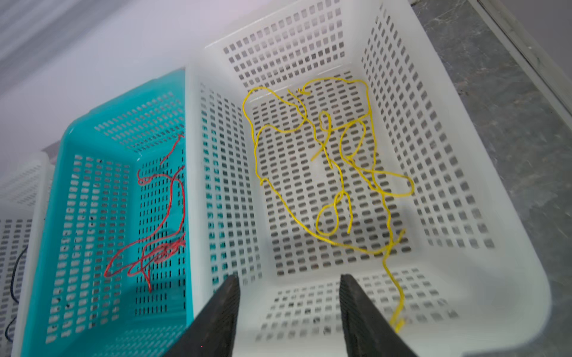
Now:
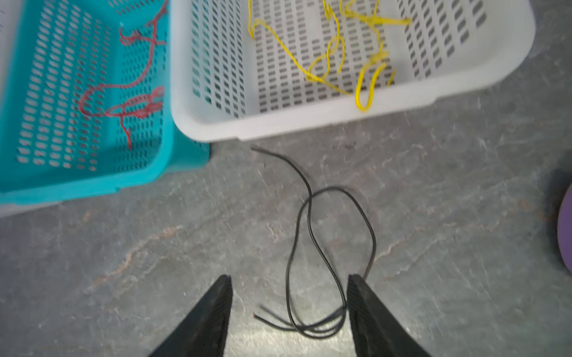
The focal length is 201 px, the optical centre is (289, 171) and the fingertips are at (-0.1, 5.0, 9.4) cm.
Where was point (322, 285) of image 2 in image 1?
out of view
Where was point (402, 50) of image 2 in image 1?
[407, 199]
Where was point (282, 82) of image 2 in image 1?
[294, 228]
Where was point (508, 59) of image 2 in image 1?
[527, 325]
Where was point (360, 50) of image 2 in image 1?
[367, 202]
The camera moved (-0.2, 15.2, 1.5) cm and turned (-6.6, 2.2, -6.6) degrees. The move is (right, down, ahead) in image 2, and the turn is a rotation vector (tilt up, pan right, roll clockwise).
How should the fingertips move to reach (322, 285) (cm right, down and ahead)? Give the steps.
In image 1: out of view, so can't triangulate
Depth by eye ≈ 22.4 cm
Right of the camera ≈ 3.7 cm
Down from the camera ≈ 11.9 cm
Offset = (right, down, depth) − fingertips = (3.7, 11.9, 22.4) − (-0.1, 5.0, 9.4) = (3.8, 6.9, 13.0) cm
Would the fingertips close on that exact spot? no
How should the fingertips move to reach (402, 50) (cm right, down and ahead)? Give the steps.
In image 1: (407, 199)
Lens distortion: small
Corrected for the turn = (407, 199) rotated by (6.6, -2.2, 6.6) degrees = (393, 188)
Shift in y = 188 − 50 = 138 px
Pixels from centre = 188 − 171 = 17 px
Depth = (focal length × move down − pixels from centre × move ahead) / shift = (201 × 15.2 − 17 × 1.5) / 138 = (3055.2 − 25.5) / 138 = 3029.7 / 138 = 22.0 cm
Right of the camera ≈ 12.4 cm
Down from the camera ≈ -12.5 cm
Offset = (right, down, depth) − fingertips = (12.4, -12.5, 22.0) − (-0.1, 5.0, 9.4) = (12.5, -17.5, 12.6) cm
Would the fingertips close on that exact spot? no
